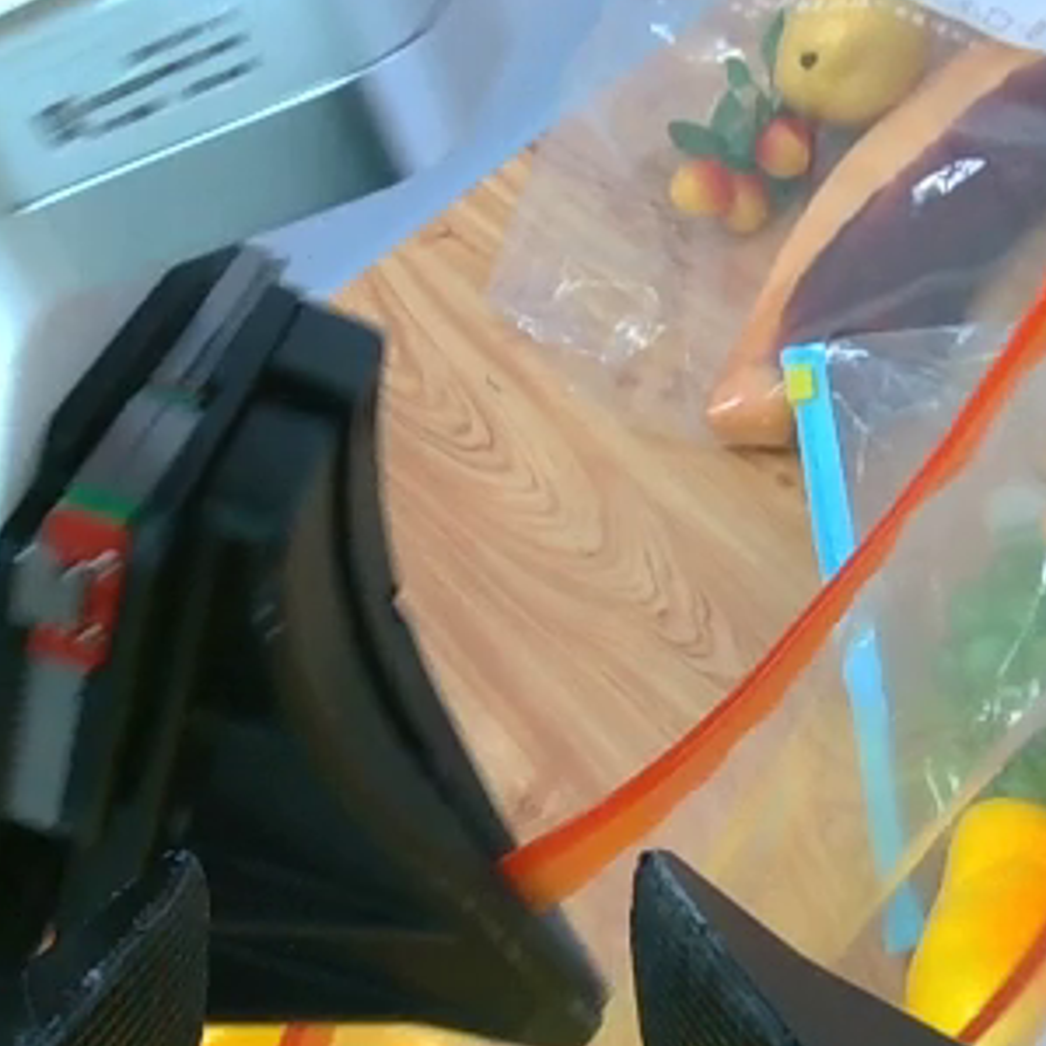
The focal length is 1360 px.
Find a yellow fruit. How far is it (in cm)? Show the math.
Pixel: (855, 43)
Endpoints: (780, 38), (922, 74)
Size in pixels = sqrt((922 - 780)^2 + (74 - 38)^2) = 146 px
Physical size: about 6.1 cm
Depth = focal length * physical size / size in pixels = 1360 * 6.1 / 146 = 56.8 cm
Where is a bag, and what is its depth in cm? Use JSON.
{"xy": [841, 148], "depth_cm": 57.2}
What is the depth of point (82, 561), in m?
0.133
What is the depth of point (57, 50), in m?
0.106
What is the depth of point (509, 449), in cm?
60.5
